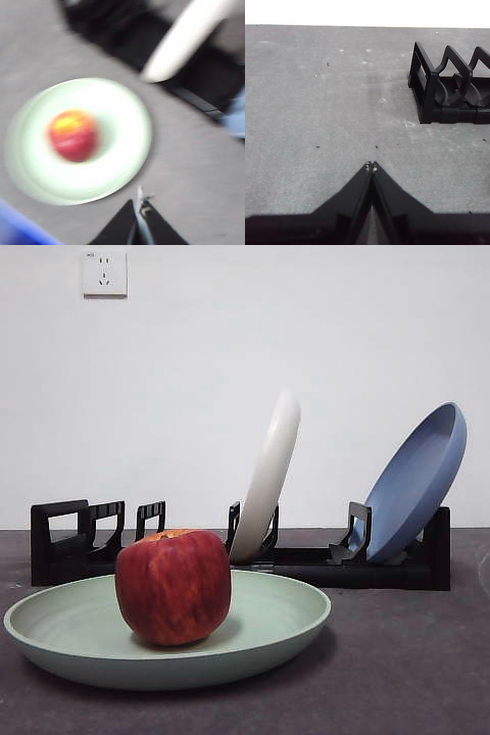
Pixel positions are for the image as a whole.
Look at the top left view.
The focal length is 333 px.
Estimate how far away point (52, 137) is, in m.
0.448
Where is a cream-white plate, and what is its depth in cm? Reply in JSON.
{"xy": [195, 23], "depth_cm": 37.3}
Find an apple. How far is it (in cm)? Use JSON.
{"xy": [74, 135], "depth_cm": 44.3}
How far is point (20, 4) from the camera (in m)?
0.623
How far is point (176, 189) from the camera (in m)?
0.477
